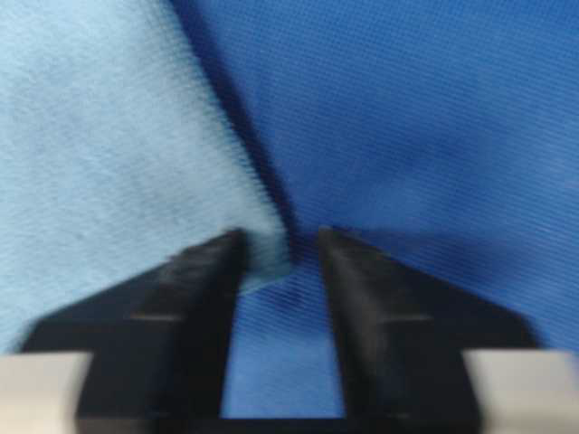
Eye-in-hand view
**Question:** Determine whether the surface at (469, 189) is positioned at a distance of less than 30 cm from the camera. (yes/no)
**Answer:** yes

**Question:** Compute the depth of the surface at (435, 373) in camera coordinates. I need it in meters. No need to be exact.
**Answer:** ~0.08 m

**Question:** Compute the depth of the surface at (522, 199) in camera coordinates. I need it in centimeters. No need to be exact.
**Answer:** ~15 cm

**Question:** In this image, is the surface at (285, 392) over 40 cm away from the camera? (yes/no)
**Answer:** no

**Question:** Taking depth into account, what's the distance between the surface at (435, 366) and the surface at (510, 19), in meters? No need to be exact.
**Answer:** ~0.10 m

